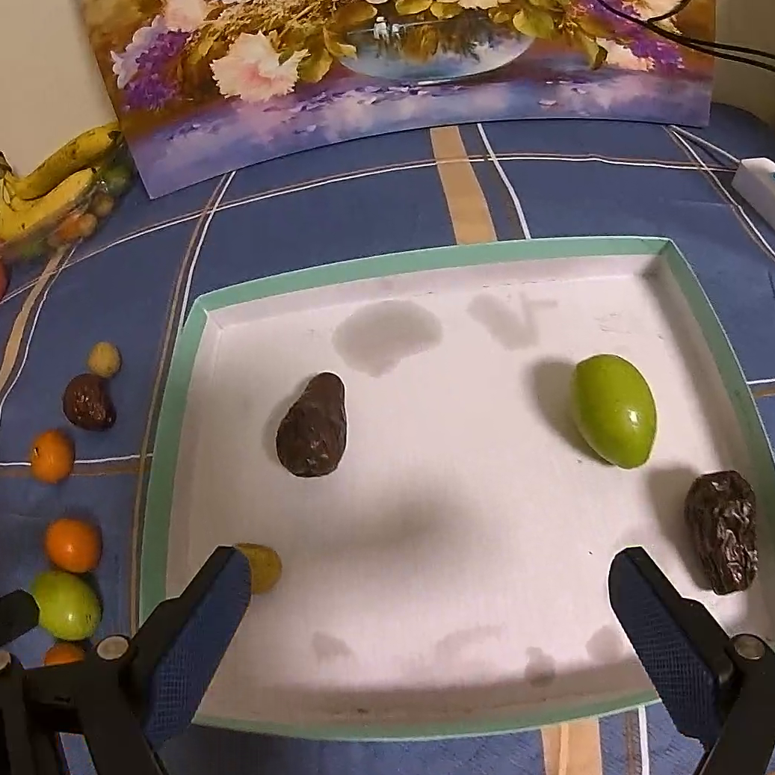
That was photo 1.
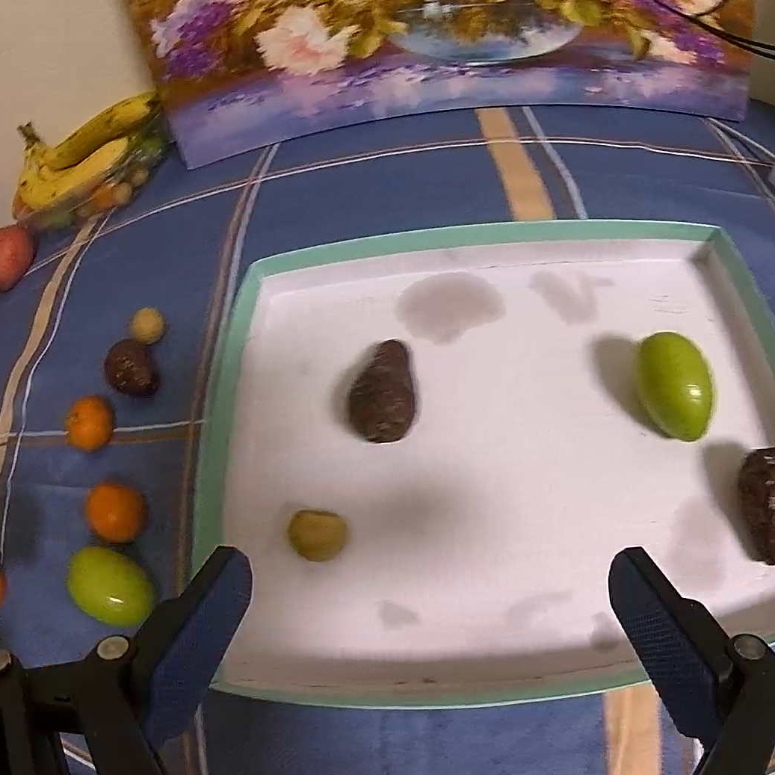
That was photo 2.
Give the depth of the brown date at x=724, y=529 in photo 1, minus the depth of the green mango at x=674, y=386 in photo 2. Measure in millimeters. -25
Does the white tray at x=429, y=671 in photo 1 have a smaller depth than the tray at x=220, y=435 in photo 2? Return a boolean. true
